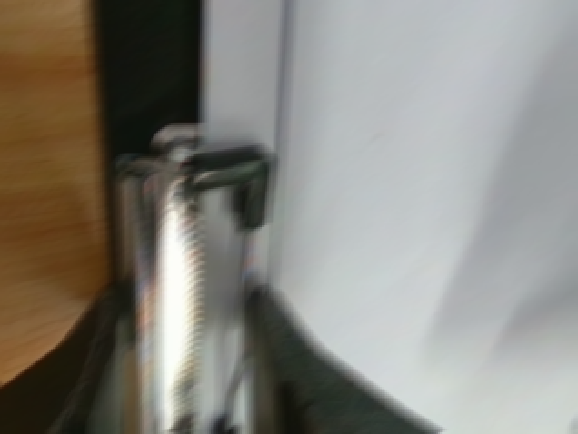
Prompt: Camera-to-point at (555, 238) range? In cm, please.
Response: about 21.9cm

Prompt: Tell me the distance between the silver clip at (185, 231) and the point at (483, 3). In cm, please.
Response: about 7.7cm

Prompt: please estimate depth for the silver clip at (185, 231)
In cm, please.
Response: about 13.5cm

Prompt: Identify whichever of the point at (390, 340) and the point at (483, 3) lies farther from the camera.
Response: the point at (390, 340)

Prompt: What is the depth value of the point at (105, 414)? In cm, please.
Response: about 8.3cm

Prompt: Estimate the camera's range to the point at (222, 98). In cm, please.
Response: about 12.9cm

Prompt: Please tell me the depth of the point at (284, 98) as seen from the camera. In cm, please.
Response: about 13.7cm

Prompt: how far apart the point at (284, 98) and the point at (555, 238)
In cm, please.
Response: about 11.8cm

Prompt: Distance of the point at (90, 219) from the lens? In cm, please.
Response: about 13.3cm

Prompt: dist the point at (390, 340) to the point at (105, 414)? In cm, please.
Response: about 13.6cm

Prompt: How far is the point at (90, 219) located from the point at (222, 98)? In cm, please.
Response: about 3.5cm

